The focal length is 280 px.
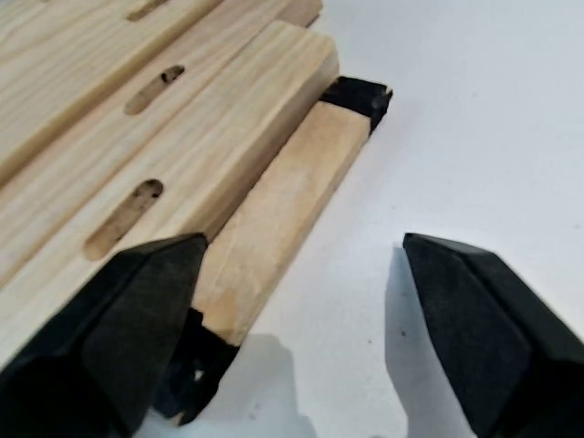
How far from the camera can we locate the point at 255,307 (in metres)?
0.09

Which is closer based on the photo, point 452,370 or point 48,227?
point 452,370

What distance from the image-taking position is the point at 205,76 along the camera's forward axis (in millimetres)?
120

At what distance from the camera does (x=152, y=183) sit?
0.10 m

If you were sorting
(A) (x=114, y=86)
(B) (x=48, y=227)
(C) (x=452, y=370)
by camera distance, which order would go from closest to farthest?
(C) (x=452, y=370) → (B) (x=48, y=227) → (A) (x=114, y=86)

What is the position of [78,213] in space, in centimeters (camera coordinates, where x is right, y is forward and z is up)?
(-7.5, 9.5, 0.7)

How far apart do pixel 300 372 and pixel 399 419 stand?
0.03 metres

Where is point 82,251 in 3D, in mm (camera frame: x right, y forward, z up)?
(-68, 89, -6)

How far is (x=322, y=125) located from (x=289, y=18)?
6.9 cm

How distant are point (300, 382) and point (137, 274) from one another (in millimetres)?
57

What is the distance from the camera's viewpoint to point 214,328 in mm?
89

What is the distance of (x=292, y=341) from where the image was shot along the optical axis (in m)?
0.09

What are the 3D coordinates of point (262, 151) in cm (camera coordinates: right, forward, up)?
(-1.3, 10.7, 3.1)

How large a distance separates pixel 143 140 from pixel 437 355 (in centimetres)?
12.6

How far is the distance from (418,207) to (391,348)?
2.07 inches

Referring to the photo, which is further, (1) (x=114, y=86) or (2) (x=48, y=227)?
(1) (x=114, y=86)

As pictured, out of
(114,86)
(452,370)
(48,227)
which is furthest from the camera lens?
(114,86)

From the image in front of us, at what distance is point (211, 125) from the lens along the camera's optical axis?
0.11 m

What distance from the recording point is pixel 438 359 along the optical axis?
0.269 ft

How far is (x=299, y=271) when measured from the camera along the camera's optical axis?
0.10m

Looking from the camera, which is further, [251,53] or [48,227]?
[251,53]

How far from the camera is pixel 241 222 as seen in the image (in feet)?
0.34

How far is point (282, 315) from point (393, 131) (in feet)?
0.30
